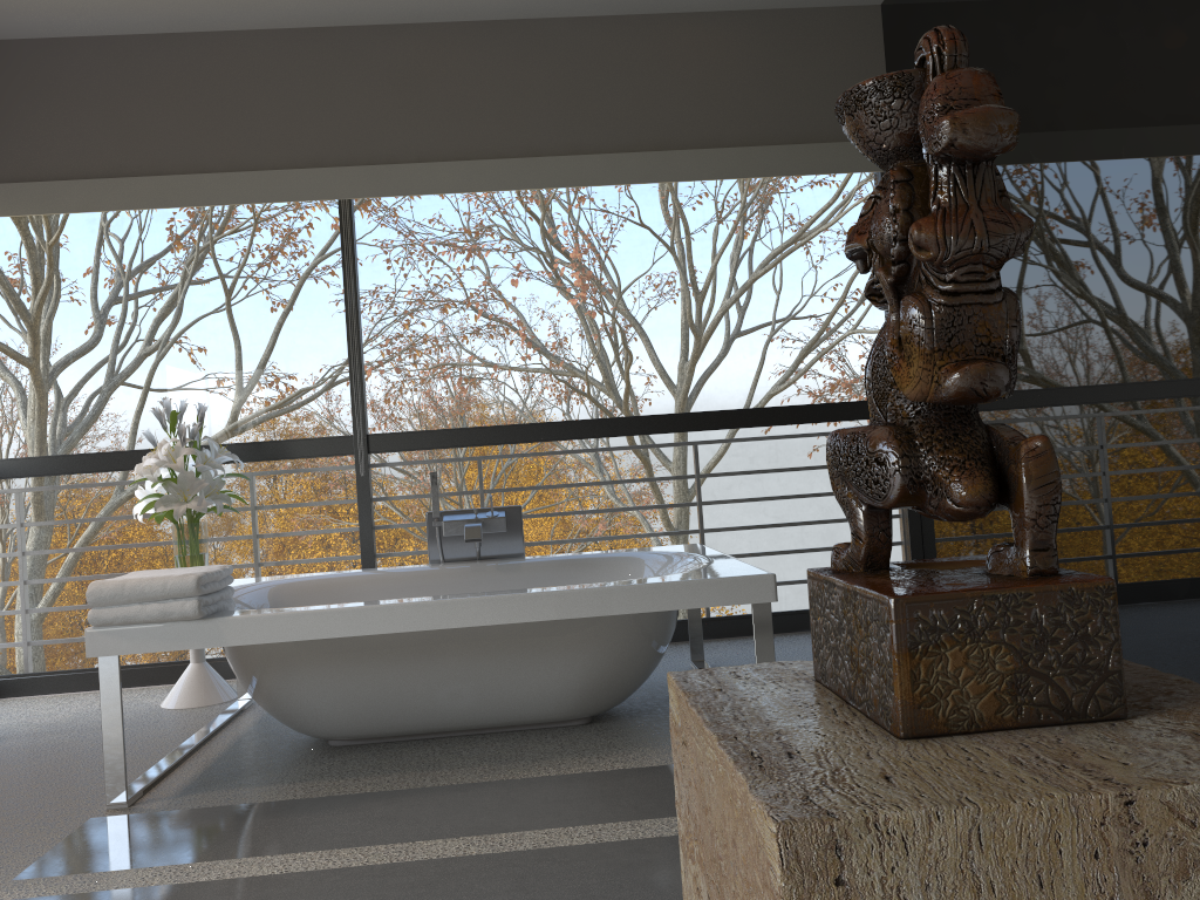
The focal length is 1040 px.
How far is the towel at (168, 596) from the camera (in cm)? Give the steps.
Opposite edges: (87, 603), (233, 591)
True size ≈ 42.8 cm
Size in pixels = √((233 - 87)² + (603 - 591)²) = 146 px
Distance = focal length · true size / size in pixels = 1040 · 42.8 / 146 = 304.9 cm
